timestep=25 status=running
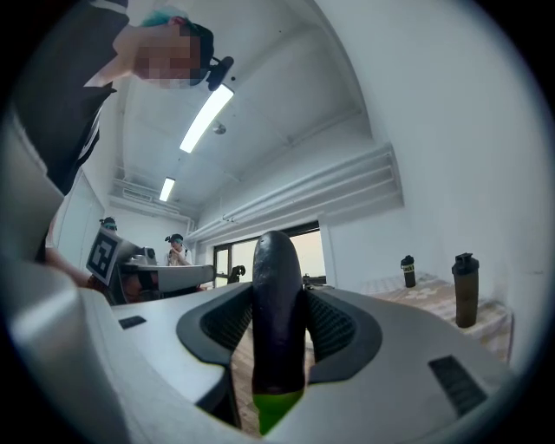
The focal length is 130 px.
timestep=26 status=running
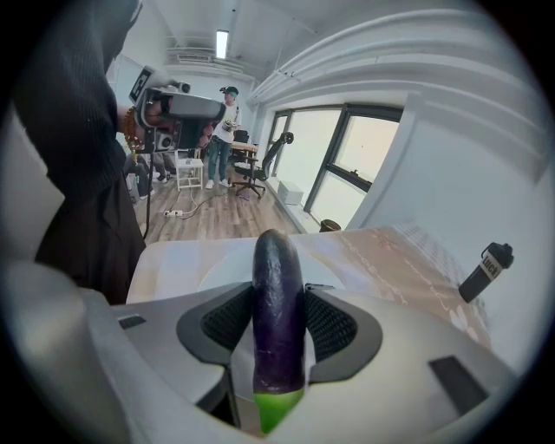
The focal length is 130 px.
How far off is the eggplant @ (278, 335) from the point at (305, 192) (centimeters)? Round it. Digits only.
235

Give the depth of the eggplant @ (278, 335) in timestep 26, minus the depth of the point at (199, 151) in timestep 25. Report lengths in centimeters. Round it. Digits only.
-217

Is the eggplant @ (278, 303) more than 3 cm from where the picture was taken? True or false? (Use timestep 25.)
true

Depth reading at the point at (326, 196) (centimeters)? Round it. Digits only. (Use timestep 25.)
174

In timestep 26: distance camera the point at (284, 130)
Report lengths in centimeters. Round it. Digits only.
278

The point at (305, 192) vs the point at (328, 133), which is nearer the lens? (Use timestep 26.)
point at (328, 133)

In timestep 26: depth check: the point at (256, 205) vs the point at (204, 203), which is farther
point at (256, 205)

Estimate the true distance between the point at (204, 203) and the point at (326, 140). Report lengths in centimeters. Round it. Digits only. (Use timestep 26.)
209

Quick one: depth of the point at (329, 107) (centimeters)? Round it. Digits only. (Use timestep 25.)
164

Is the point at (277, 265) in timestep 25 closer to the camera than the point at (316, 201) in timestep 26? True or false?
true

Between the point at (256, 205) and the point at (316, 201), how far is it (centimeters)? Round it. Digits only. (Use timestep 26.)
99

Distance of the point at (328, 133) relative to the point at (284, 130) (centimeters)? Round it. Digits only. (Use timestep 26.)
145

